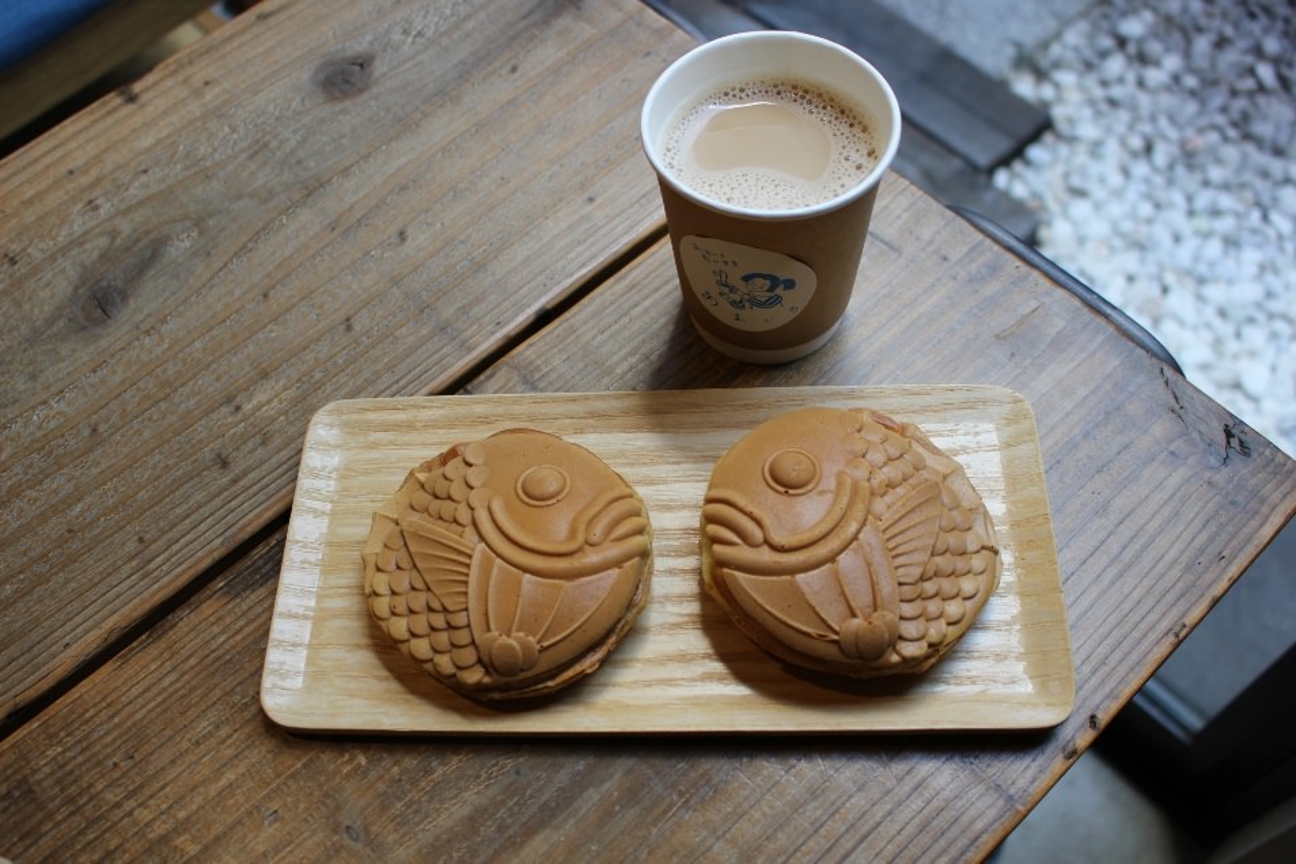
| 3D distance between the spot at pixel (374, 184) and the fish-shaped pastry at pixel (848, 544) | 24.6 centimetres. |
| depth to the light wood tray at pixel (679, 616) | 49.9 centimetres. |
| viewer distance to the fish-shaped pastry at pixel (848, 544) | 47.1 centimetres. |
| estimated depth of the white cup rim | 47.3 centimetres. |
